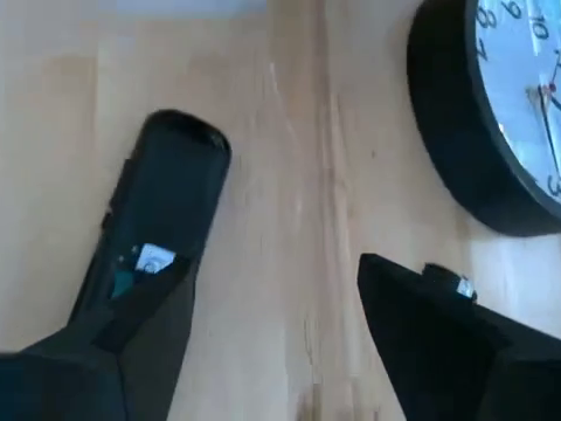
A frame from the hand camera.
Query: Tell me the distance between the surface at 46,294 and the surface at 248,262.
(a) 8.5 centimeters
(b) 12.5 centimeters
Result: (a)
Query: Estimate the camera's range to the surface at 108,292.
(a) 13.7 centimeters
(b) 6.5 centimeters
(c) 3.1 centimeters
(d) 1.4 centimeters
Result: (a)
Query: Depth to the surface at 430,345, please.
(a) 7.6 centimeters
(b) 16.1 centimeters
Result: (a)
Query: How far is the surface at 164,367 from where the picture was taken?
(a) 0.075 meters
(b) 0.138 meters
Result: (a)
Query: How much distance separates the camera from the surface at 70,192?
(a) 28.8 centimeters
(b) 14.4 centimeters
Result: (b)
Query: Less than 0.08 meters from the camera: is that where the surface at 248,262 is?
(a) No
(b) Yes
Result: (a)
